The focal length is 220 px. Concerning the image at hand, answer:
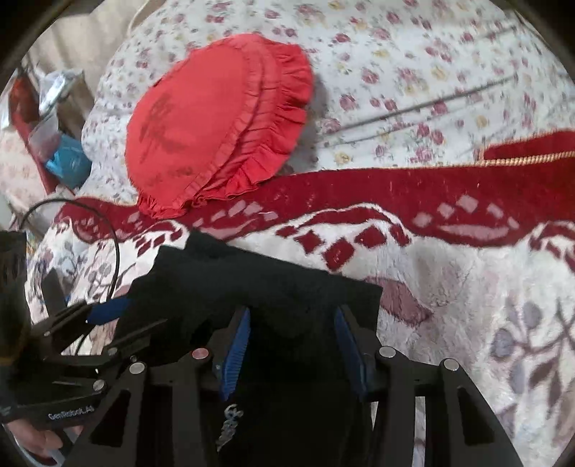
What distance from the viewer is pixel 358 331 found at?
0.302 feet

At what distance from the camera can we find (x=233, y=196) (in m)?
0.290

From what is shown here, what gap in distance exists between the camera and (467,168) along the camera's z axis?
7.59 inches

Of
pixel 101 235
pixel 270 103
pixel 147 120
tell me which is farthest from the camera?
pixel 101 235

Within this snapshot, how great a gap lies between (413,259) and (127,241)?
41.7 centimetres

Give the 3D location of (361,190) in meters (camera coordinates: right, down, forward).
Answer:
(0.078, -0.068, 0.222)

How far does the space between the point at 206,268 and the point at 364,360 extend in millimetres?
119

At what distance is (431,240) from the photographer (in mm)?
160

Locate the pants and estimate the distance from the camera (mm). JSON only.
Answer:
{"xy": [251, 287], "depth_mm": 135}

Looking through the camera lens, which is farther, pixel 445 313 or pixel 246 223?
pixel 246 223

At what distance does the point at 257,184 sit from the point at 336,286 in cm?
20.4

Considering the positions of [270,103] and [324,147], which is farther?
[324,147]

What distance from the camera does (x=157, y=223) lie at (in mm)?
313

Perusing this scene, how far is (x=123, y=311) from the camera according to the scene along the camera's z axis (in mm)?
150

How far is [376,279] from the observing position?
0.150 metres

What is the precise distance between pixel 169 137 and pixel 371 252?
0.325m

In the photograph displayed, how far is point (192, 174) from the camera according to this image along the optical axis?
29.1cm

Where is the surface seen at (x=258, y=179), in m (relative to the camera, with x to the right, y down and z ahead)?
(-0.040, -0.101, 0.285)
